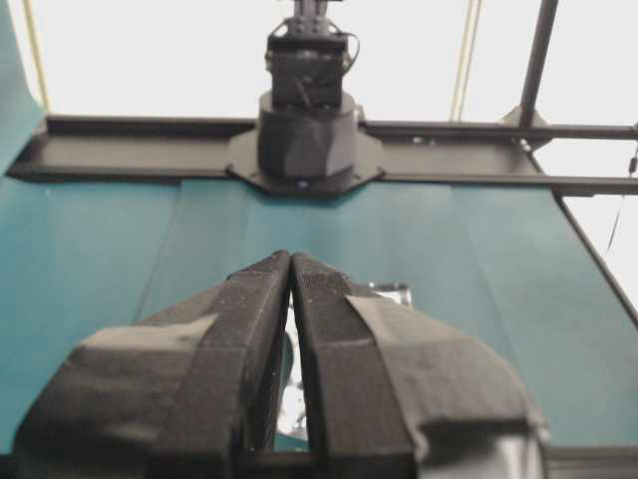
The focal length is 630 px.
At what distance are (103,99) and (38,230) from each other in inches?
30.95

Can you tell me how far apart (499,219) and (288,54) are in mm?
291

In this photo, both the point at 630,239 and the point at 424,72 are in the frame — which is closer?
the point at 630,239

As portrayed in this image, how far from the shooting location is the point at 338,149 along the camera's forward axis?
2.406 ft

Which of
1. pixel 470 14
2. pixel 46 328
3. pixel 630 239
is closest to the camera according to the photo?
pixel 46 328

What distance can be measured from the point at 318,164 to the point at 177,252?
200 mm

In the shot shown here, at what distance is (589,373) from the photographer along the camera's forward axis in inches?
19.54

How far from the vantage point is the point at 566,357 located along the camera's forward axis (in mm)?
512

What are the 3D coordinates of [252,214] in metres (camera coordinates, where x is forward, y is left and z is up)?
(0.691, 0.060, 0.023)

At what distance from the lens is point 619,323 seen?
549 millimetres

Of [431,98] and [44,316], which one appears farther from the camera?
[431,98]

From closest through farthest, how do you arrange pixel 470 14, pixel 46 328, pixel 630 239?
1. pixel 46 328
2. pixel 630 239
3. pixel 470 14

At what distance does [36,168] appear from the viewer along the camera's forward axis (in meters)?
0.770

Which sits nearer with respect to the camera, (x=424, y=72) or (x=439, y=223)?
(x=439, y=223)

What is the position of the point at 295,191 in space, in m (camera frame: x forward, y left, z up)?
(0.714, 0.013, 0.050)

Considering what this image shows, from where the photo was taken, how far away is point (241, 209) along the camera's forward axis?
0.702 meters

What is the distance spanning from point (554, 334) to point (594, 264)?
129 mm

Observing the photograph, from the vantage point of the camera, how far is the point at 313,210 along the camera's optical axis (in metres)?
0.702

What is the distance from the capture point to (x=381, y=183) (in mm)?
763

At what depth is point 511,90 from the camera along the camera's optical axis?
139.3 centimetres

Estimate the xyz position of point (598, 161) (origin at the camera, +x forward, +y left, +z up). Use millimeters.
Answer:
(841, -388, 99)

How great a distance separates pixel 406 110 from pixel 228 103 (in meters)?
0.391

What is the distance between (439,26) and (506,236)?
0.775 metres
